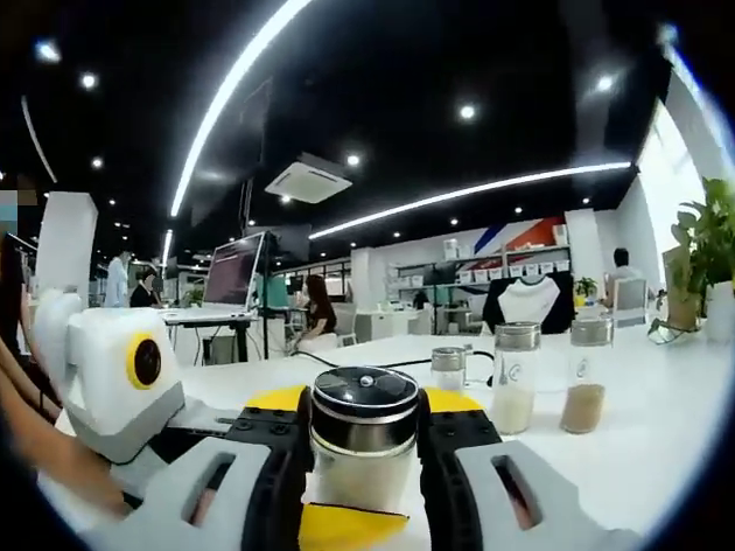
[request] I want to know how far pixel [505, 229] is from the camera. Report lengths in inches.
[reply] approximately 185.4 inches
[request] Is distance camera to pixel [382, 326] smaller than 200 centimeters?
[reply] no
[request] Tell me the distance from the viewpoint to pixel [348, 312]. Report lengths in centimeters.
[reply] approximately 269.1 centimeters
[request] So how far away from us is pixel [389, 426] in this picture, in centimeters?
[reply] approximately 8.1 centimeters
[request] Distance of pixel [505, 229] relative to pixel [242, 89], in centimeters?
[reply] approximately 528.0 centimeters
